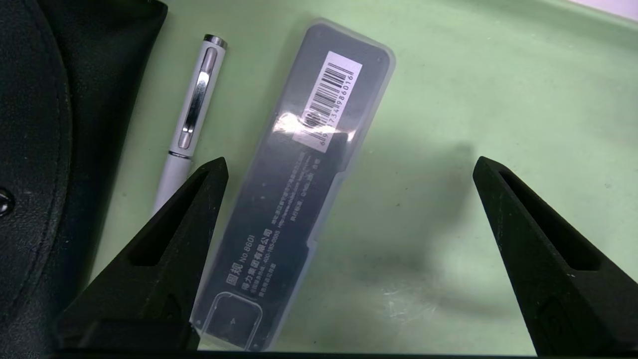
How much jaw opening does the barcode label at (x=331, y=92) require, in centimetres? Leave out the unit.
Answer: 1.3
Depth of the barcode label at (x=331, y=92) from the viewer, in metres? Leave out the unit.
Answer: 0.119
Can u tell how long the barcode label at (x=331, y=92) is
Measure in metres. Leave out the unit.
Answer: 0.035
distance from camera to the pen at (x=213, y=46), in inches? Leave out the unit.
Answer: 5.0
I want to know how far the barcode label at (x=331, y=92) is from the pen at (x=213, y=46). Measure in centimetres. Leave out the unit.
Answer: 5.1
